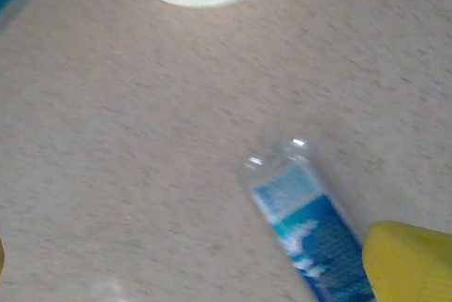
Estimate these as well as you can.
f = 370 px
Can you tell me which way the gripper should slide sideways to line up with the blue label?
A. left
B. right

B

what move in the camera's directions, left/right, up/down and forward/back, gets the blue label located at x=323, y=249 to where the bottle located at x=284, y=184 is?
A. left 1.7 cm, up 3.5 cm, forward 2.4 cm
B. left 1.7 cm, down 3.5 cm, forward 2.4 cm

A

